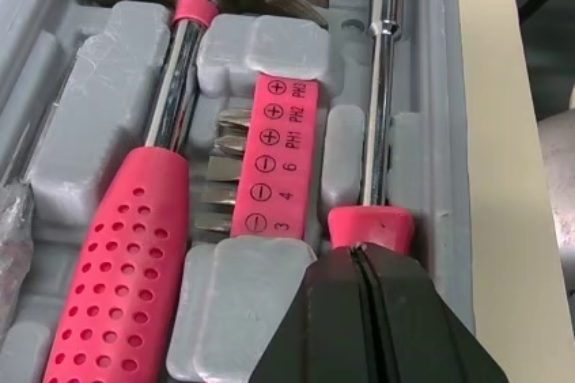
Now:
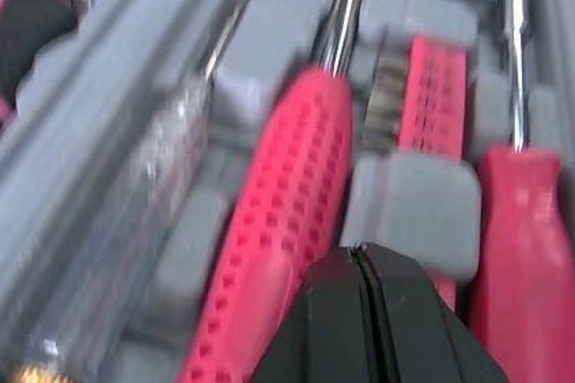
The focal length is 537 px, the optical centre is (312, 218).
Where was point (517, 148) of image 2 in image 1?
[364, 205]
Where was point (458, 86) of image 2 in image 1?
[305, 132]
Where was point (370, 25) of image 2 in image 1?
[209, 71]
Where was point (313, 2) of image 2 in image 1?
[141, 59]
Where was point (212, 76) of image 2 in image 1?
[28, 181]
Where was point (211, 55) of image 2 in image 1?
[27, 153]
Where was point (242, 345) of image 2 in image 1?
out of view
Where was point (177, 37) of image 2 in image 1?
out of view
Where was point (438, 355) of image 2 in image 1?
on the gripper
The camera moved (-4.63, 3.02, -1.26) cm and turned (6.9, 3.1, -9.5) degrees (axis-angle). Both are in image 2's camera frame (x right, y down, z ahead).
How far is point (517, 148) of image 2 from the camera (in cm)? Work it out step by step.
In image 1: (364, 205)
Lens distortion: small
Corrected for the turn = (364, 205) rotated by (-6.9, -3.1, 9.5) degrees = (331, 276)
Disparity in x = 331 − 517 = -186 px
Pixels from centre = 331 − 312 = 19 px
Depth = (focal length × move right − pixels from centre × move ahead) / disparity = (537 × (-4.63) − 19 × (-1.26)) / (-186) = (-2486.31 − (-23.94)) / (-186) = -2462.37 / (-186) = 13.2 cm
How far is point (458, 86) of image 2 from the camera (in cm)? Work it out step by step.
In image 1: (305, 132)
Lens distortion: small
Corrected for the turn = (305, 132) rotated by (-6.9, -3.1, 9.5) degrees = (285, 195)
Disparity in x = 285 − 458 = -173 px
Pixels from centre = 285 − 312 = -27 px
Depth = (focal length × move right − pixels from centre × move ahead) / disparity = (537 × (-4.63) − (-27) × (-1.26)) / (-173) = (-2486.31 − 34.02) / (-173) = -2520.33 / (-173) = 14.6 cm
